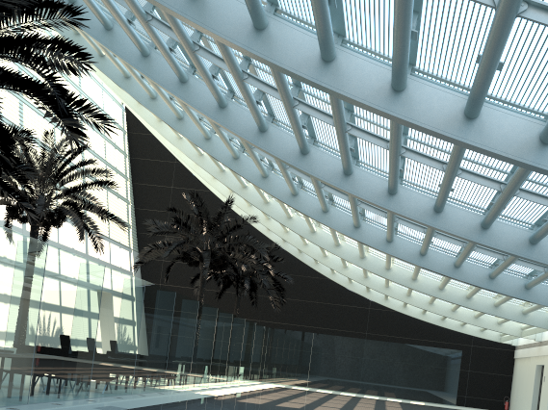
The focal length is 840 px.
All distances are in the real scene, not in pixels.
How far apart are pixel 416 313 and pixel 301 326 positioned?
223 inches

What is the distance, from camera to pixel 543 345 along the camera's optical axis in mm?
32655

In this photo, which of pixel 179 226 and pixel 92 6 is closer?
pixel 92 6

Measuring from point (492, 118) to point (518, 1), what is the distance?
327 cm

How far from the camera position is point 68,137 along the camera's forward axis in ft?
37.7

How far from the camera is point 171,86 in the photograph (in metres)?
17.6

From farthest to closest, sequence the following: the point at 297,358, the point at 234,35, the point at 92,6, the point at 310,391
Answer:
the point at 297,358, the point at 310,391, the point at 92,6, the point at 234,35

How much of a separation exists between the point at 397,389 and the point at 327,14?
31295 mm

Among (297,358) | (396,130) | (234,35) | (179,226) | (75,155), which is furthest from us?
(297,358)

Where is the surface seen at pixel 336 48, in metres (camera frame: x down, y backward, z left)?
(-1.90, -10.89, -0.79)

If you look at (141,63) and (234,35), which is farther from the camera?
(141,63)

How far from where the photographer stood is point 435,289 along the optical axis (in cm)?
2809

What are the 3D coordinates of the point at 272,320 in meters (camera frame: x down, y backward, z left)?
(5.68, -41.30, 0.10)

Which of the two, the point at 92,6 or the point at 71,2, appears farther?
the point at 71,2

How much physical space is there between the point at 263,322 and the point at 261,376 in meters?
3.20

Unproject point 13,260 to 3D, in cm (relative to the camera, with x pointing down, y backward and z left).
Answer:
(84, -1267, 388)

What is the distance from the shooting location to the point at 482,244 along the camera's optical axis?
53.3 feet

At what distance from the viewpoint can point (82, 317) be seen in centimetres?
1560

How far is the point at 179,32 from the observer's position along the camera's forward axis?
1372 centimetres

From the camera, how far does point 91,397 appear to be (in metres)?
16.4

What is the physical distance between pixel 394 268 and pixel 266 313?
46.3ft

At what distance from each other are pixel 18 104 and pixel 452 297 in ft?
53.7

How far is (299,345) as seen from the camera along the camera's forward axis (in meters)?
39.6
